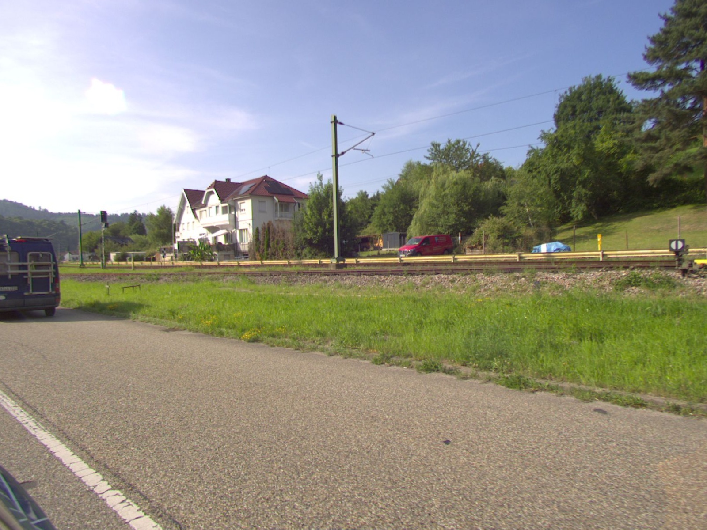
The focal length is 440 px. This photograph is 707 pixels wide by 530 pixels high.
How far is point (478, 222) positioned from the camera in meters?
39.2

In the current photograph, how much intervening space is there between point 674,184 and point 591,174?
29.6 feet

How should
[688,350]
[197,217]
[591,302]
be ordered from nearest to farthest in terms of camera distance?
[688,350], [591,302], [197,217]

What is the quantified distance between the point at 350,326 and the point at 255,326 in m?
2.17

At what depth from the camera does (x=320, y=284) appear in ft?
54.4

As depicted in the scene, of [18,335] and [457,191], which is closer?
[18,335]

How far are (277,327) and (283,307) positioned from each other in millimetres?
2386

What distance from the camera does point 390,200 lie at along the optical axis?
56.6 meters

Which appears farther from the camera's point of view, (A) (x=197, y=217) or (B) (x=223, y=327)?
(A) (x=197, y=217)

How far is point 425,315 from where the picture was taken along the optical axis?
8836mm

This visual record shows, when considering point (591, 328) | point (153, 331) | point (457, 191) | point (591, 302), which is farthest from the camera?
point (457, 191)

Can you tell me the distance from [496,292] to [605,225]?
33.9m

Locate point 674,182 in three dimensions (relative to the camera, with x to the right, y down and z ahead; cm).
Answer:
(2981, -745, 4101)

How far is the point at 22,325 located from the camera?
12.5m

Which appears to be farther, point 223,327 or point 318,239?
point 318,239

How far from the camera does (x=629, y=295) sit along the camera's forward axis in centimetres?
1027

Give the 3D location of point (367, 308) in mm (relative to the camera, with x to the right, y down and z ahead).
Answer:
(340, 996, 10465)

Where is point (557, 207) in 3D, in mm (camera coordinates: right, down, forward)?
(18968, -5230, 40994)

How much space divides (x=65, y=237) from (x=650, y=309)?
15.2m

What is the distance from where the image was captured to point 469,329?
7.32 m

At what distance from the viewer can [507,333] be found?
6.79 meters

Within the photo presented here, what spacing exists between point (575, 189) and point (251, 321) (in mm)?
36898

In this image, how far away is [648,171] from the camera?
40604 millimetres
